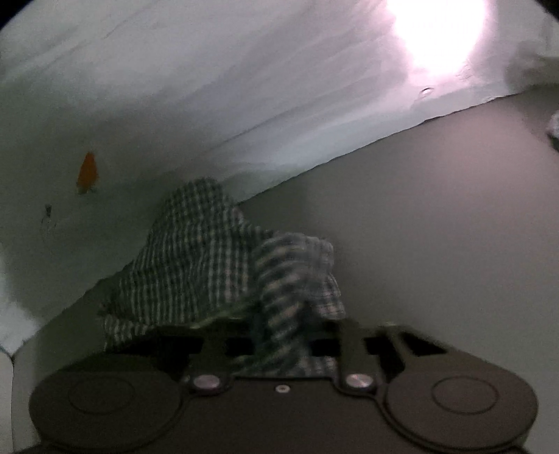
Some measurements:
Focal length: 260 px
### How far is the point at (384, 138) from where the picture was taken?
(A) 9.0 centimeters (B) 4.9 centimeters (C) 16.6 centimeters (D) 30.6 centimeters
(D)

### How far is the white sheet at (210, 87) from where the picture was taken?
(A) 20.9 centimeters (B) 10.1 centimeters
(A)

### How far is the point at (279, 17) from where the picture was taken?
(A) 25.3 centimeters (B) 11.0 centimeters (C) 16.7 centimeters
(C)

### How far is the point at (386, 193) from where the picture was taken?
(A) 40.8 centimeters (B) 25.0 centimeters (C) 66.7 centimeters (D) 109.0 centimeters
(B)

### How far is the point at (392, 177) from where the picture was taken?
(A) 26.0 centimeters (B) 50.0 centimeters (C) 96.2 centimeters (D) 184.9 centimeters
(A)

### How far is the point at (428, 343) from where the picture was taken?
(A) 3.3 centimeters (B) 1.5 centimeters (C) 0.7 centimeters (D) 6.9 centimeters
(D)

